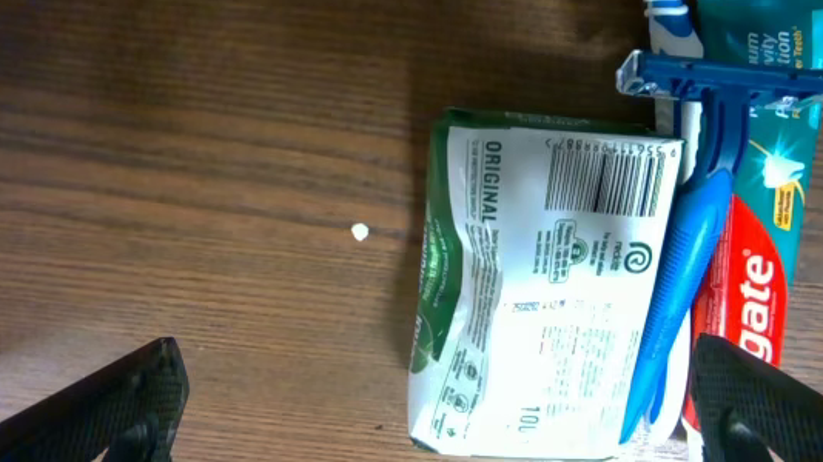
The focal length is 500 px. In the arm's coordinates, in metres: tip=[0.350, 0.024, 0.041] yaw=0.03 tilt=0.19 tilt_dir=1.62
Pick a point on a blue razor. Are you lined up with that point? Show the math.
Blue razor: at (729, 87)
Where the gripper would land: (426, 286)
Offset right in the picture ~ 0.067 m
Offset up in the picture ~ 0.051 m
Picture right, in the arm's axes = (cos(yaw), sin(yaw)) = (cos(0.03), sin(0.03)) = (1.000, 0.030)
Picture up, in the arm's axes = (-sin(yaw), cos(yaw)) = (-0.030, 1.000)
Move = offset right * picture right + offset up * picture up = 0.067 * (1.000, 0.030) + 0.051 * (-0.030, 1.000) = (0.065, 0.053) m
New position = tip + move = (0.350, 0.024) + (0.065, 0.053) = (0.415, 0.077) m
Distance to move = sqrt(0.065**2 + 0.053**2) = 0.084 m
Lined up (within 0.02 m)? 0.084 >= 0.02, so no
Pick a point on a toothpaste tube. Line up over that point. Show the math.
Toothpaste tube: at (771, 0)
Where the gripper would land: (426, 286)
Offset right in the picture ~ 0.082 m
Offset up in the picture ~ 0.071 m
Picture right, in the arm's axes = (cos(yaw), sin(yaw)) = (cos(0.03), sin(0.03)) = (1.000, 0.030)
Picture up, in the arm's axes = (-sin(yaw), cos(yaw)) = (-0.030, 1.000)
Move = offset right * picture right + offset up * picture up = 0.082 * (1.000, 0.030) + 0.071 * (-0.030, 1.000) = (0.080, 0.073) m
New position = tip + move = (0.350, 0.024) + (0.080, 0.073) = (0.430, 0.097) m
Distance to move = sqrt(0.080**2 + 0.073**2) = 0.108 m
Lined up already (within 0.02 m)? 0.108 >= 0.02, so no
